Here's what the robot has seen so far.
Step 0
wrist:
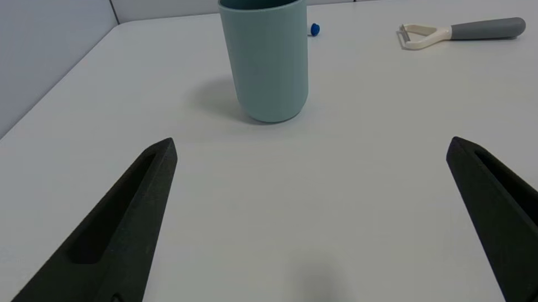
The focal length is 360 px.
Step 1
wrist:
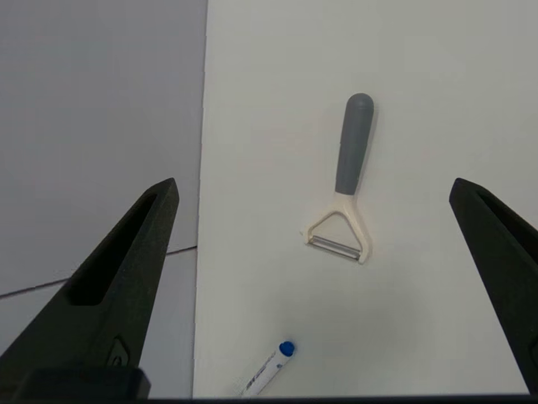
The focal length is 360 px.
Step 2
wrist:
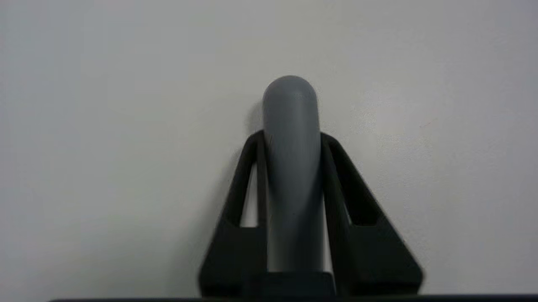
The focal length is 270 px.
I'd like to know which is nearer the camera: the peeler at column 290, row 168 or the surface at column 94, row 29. The peeler at column 290, row 168
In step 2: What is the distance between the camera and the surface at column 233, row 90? 13.2 cm
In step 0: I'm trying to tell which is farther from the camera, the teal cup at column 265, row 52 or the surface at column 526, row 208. The teal cup at column 265, row 52
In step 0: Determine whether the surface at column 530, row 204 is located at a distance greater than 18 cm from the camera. No
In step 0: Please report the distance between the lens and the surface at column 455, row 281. 19.3 cm
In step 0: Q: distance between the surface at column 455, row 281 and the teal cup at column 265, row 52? 20.9 cm
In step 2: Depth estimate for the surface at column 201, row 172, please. 12.5 cm
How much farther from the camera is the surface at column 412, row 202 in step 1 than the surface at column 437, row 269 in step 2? 18.0 cm
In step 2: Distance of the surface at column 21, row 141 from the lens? 12.5 cm
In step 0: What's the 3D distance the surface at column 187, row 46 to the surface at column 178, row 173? 28.1 cm
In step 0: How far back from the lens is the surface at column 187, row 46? 52.3 cm
